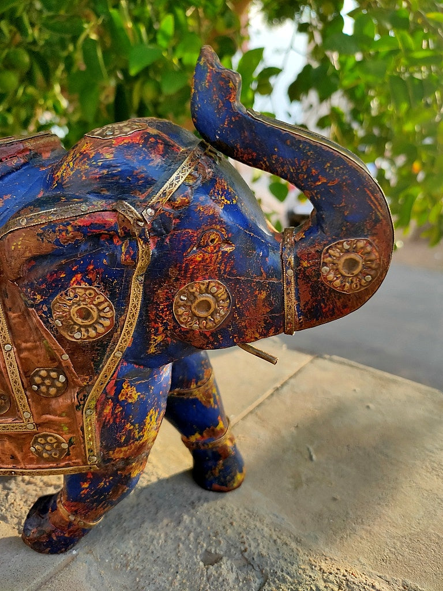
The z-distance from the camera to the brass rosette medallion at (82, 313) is 0.425 m.
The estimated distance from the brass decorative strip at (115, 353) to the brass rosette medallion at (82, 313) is 0.029 m.
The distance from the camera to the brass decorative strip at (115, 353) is 0.435 m.
